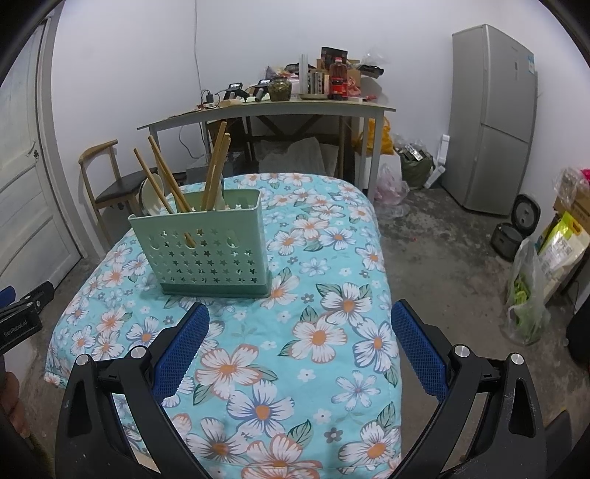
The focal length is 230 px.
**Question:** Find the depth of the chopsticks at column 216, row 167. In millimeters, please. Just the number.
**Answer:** 196

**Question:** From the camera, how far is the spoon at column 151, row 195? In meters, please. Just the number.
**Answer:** 0.268

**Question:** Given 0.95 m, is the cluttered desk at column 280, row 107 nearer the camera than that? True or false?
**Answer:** true

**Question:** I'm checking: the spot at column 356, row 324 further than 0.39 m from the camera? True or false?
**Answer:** false

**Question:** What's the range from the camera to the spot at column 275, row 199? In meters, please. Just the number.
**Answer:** 0.537

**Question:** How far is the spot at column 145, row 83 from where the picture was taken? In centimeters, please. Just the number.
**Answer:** 111.3

